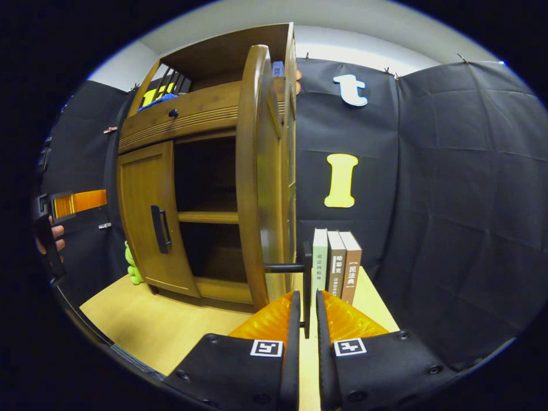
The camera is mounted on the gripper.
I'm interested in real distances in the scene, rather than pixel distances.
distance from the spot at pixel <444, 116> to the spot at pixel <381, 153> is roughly 48.4 cm
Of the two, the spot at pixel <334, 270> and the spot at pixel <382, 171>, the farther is the spot at pixel <382, 171>.
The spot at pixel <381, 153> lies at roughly 91.7 cm from the camera.
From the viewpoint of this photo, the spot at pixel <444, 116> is 50.7 cm away.
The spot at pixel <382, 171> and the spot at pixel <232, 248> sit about 96.9 cm from each other.
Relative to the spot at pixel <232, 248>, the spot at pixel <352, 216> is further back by 16.3 cm.
